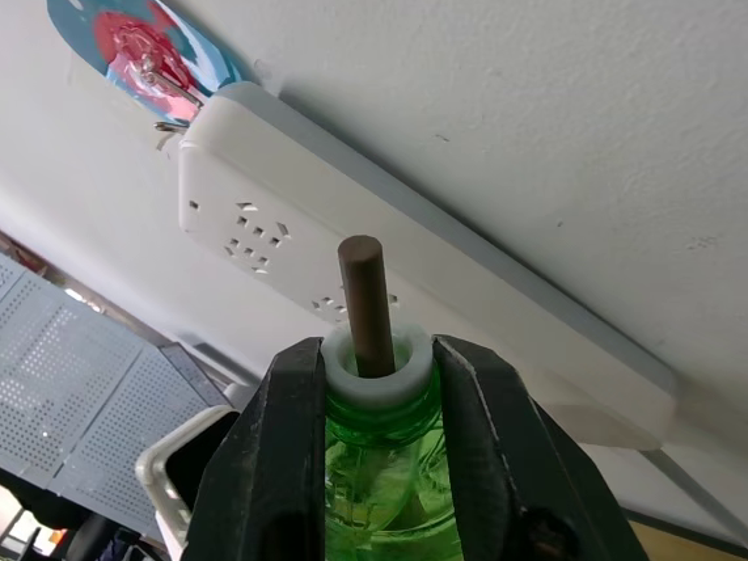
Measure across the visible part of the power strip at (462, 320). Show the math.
Real size ≈ 17.4 cm
Edges: (185, 136), (653, 448)
Size in the image = sqrt((653 - 185)^2 + (448 - 136)^2) = 562 px
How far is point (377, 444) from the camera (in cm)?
9.7
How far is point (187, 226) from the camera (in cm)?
18.8
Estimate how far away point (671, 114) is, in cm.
9.2
